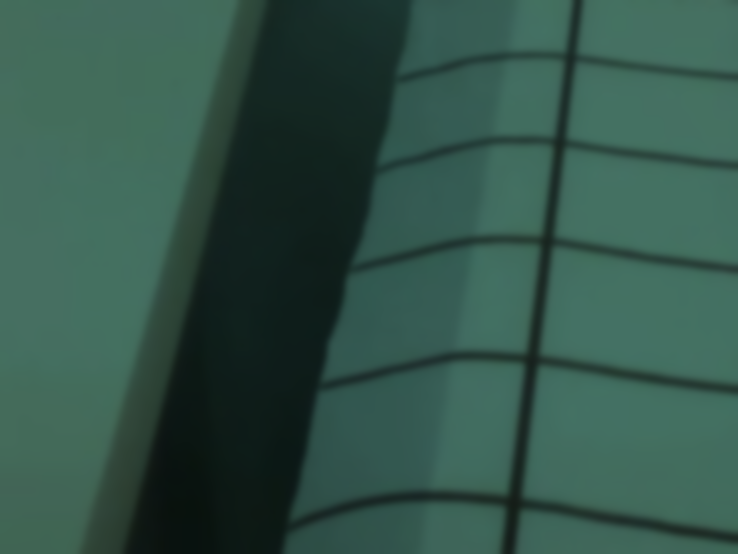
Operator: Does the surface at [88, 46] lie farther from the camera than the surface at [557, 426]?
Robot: Yes.
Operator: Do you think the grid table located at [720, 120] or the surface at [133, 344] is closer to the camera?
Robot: Pretty sure it's the surface at [133, 344].
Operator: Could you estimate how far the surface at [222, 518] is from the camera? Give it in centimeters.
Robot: Around 72.3 cm.
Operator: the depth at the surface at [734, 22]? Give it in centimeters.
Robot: I'd say 49.1 cm.
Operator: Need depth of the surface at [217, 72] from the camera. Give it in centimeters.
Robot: The camera is 45.0 cm from the surface at [217, 72].
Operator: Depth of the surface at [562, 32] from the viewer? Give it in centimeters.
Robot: Somewhere near 48.4 cm.
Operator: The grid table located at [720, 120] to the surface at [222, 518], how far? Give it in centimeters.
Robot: Approximately 35.0 cm.
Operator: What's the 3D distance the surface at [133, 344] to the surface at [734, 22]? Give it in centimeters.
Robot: About 22.7 cm, straight-line.
